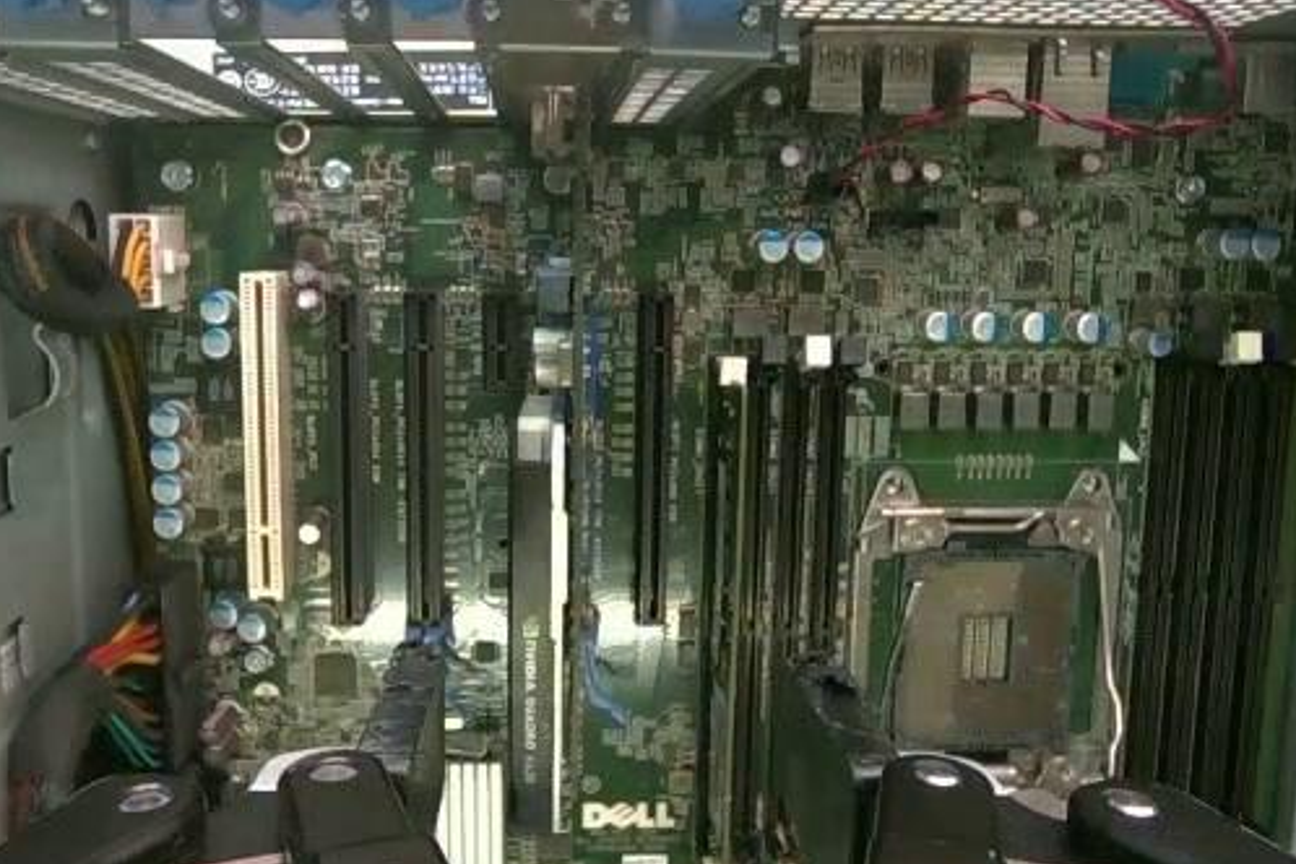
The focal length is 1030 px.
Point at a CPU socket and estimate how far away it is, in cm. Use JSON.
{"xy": [985, 628], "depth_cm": 28.7}
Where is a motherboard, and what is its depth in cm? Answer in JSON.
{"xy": [987, 251], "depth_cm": 27.6}
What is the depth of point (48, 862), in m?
0.084
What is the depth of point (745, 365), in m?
0.258
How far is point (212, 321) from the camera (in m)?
0.265
